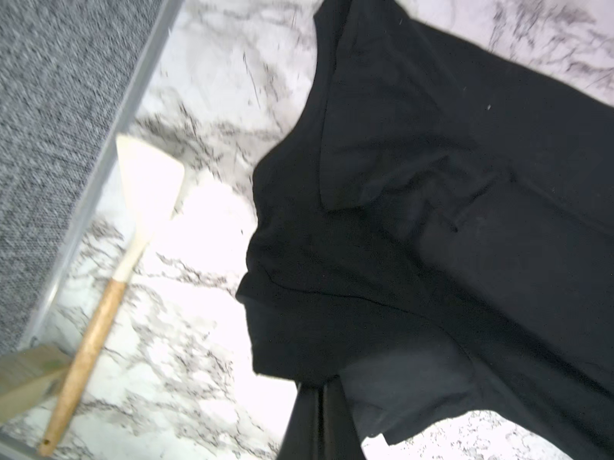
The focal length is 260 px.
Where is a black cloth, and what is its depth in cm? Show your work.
Position in the image: (463, 248)
Endpoints: (453, 416), (485, 52)
Size in the image = sqrt((485 - 453)**2 + (416 - 52)**2) = 365 px
True size ~ 35.9 cm
Depth = focal length * true size / size in the image = 260 * 35.9 / 365 = 25.6 cm
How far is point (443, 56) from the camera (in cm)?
28.0
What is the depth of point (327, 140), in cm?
27.8
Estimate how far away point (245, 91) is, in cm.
28.8
